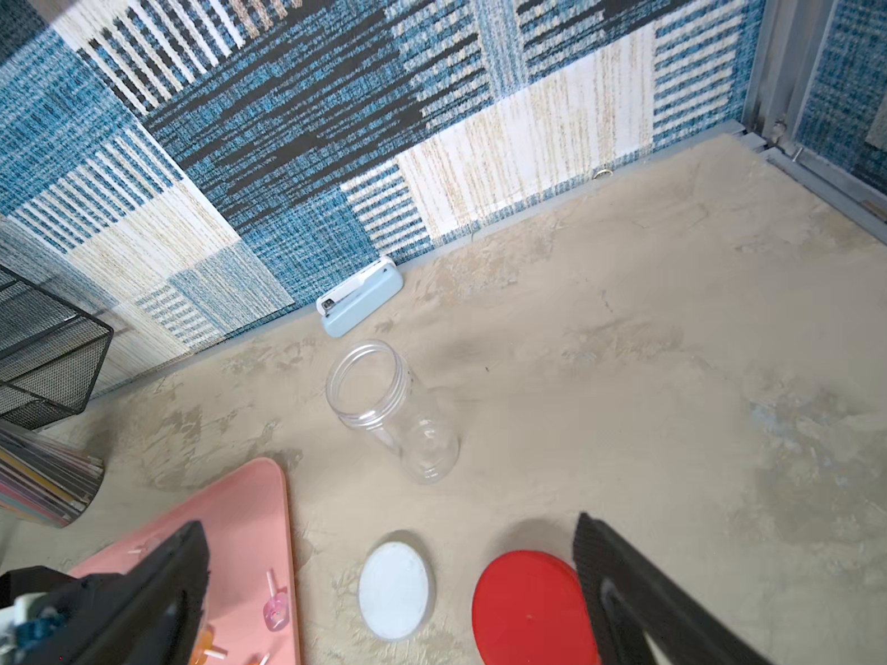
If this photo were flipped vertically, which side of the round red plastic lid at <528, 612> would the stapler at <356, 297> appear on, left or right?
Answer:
left
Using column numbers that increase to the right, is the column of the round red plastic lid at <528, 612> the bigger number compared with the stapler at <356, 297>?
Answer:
yes
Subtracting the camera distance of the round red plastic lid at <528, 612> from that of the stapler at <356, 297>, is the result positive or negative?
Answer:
positive
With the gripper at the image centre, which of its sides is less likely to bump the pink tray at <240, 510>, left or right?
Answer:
right
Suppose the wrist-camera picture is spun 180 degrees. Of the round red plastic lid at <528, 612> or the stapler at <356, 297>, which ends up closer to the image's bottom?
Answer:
the stapler
